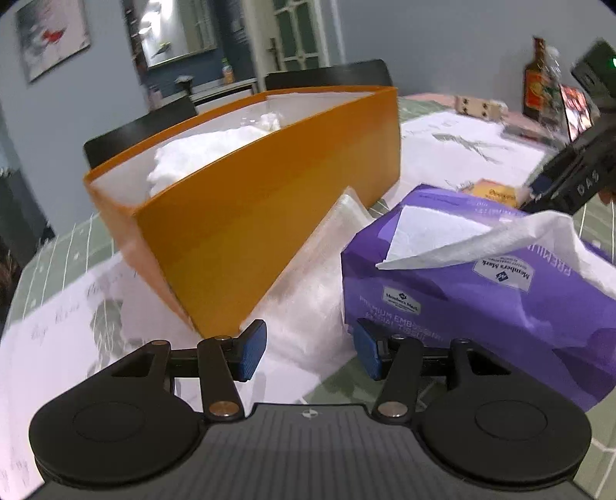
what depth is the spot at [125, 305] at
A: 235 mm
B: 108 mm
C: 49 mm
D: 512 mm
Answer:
A
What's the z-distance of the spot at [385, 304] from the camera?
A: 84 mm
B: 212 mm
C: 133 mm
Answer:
C
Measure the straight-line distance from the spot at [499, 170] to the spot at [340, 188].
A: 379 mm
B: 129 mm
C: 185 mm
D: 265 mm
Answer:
D
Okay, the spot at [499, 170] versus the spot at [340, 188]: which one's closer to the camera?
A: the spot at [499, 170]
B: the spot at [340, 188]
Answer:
B
